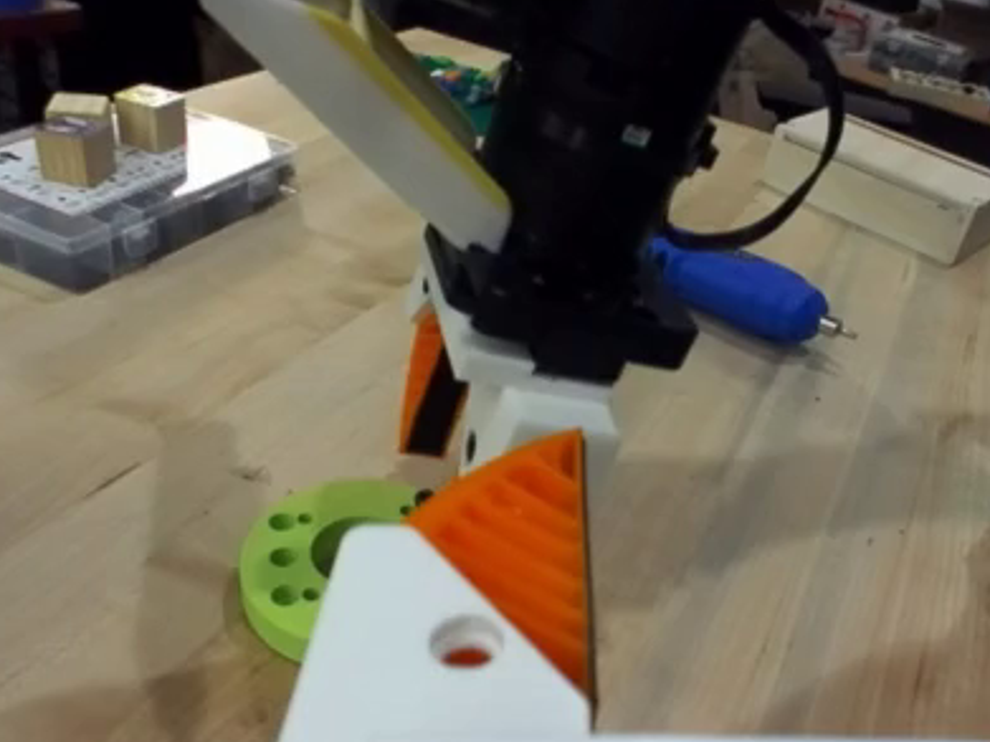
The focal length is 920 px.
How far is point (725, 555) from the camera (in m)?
0.419
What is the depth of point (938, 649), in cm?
39.3
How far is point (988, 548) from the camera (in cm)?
45.5
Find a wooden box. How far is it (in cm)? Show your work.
Pixel: (150, 110)
Edges: (148, 86), (154, 149)
Size in the image = sqrt((154 - 148)**2 + (149 - 86)**2) = 63 px
Actual size ~ 3.9 cm
Depth = focal length * actual size / size in the image = 920 * 3.9 / 63 = 57.0 cm
